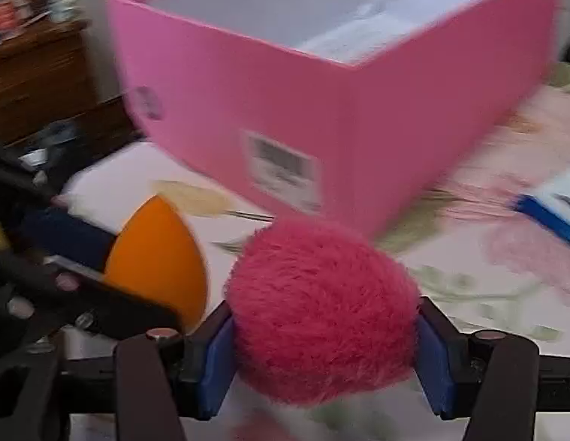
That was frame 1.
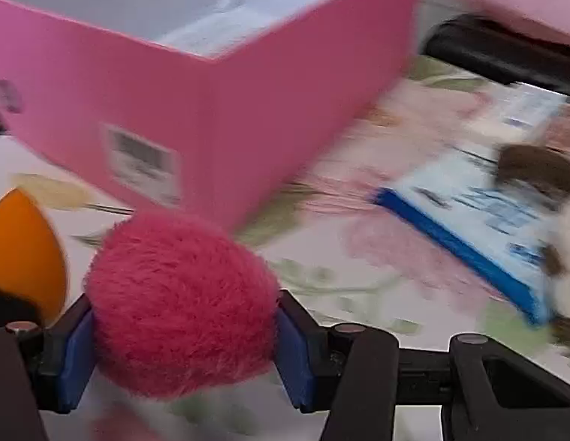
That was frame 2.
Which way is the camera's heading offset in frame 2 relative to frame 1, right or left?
Right.

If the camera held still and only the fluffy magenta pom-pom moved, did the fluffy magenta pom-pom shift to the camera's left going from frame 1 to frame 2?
Yes.

